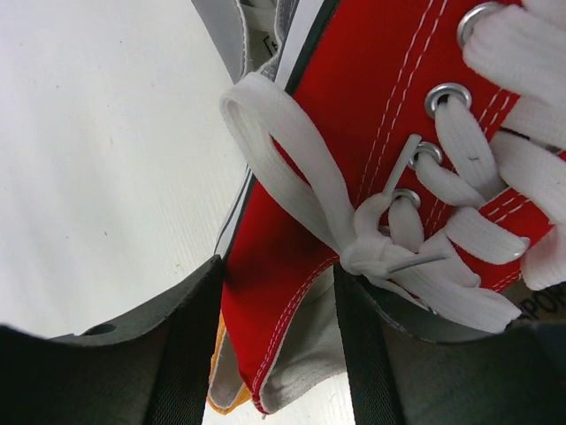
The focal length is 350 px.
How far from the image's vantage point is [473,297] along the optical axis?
0.097 metres

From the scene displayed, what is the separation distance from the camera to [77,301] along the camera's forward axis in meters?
0.361

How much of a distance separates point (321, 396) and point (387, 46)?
0.878ft

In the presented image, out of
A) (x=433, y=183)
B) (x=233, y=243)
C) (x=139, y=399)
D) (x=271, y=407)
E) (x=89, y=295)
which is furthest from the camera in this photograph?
(x=89, y=295)

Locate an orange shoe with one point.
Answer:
(217, 394)

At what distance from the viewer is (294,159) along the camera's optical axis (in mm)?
94

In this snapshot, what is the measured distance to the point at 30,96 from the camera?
0.320m

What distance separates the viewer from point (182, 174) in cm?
27.8

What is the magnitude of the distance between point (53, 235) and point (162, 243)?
140 millimetres

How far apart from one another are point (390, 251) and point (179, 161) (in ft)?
0.711

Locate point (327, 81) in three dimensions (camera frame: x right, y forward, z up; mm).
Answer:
(12, 93, 36)

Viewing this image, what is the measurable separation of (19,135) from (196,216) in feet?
0.697

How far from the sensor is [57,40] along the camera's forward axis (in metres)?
0.294

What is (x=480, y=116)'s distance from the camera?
0.290 ft

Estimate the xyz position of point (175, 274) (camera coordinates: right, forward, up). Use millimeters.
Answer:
(-93, 303, -54)

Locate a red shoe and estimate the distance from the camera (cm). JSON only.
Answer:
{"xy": [354, 115], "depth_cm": 9.6}

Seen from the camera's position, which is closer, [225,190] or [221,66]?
[221,66]

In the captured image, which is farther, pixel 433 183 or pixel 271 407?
pixel 271 407

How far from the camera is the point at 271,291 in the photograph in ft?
0.415
